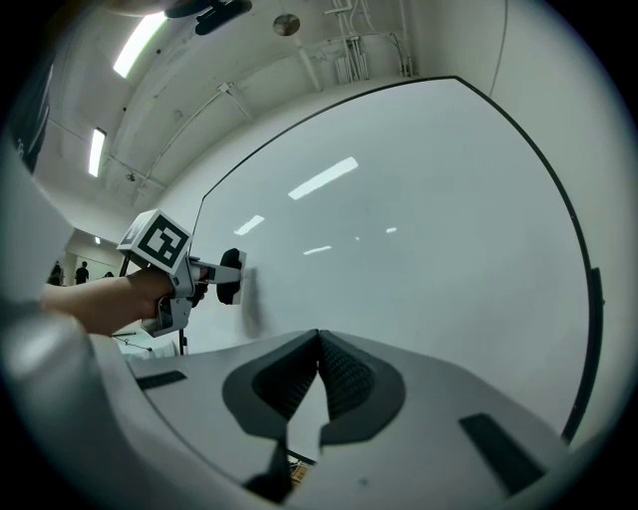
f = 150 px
Prompt: Check if the eraser at x=229, y=295 is closer to camera than point x=256, y=179. Answer in JSON.
Response: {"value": true}

Prompt: Who's closer to the camera, the whiteboard at x=419, y=219 or point x=353, y=134? Answer in JSON.
Response: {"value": "whiteboard at x=419, y=219"}

Prompt: Find the distance between point x=346, y=243 and the camera. (in centimeters) Answer in JSON.
Response: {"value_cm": 22.8}

Prompt: What's the front-to-back distance from point x=219, y=330 to point x=266, y=118, relative to the camera in centimeters? Answer in JSON.
Response: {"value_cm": 83.4}

Prompt: what's the real distance the whiteboard at x=419, y=219 to the eraser at x=229, y=295
(in centimeters) Answer in JSON.
Response: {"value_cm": 35.7}

Prompt: Depth comparison between point x=429, y=334 and point x=353, y=129: which is farther? Answer in JSON.
Response: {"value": "point x=353, y=129"}

Prompt: I'm wondering how far point x=353, y=129 is from point x=219, y=330. (in centimeters) Answer in JSON.
Response: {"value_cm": 61.1}

